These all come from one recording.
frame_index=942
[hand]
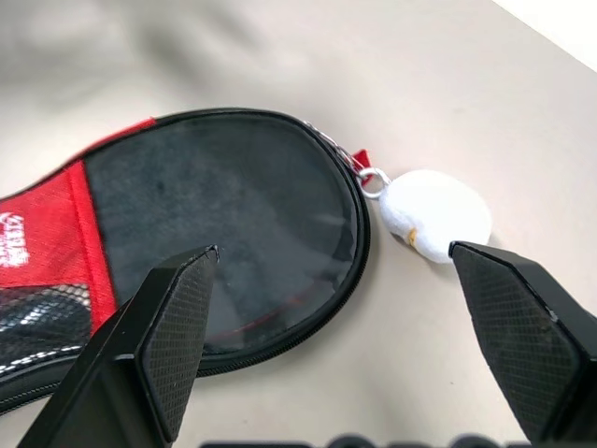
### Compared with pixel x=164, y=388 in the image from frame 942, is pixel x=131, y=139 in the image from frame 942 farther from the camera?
Yes

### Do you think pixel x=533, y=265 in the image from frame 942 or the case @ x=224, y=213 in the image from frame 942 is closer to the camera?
Pixel x=533, y=265 in the image from frame 942

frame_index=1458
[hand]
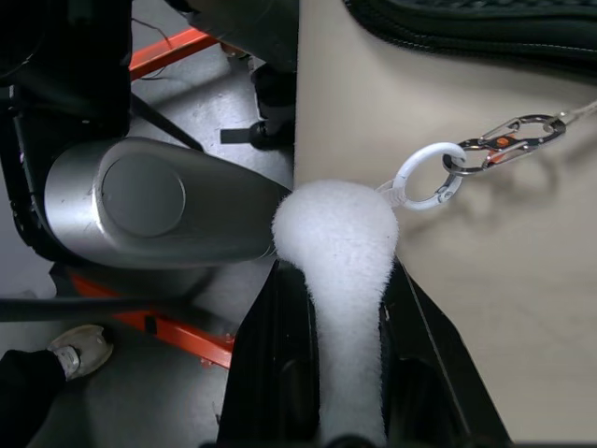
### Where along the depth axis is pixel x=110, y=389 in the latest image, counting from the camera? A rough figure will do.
Approx. 81 centimetres

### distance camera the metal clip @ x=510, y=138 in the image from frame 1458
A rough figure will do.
Approx. 10 centimetres

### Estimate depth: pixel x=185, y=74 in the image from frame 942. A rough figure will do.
Approx. 28 centimetres

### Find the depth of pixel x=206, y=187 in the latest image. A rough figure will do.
Approx. 27 centimetres

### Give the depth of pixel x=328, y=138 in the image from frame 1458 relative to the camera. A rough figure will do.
Approx. 12 centimetres

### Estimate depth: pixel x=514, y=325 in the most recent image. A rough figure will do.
Approx. 11 centimetres

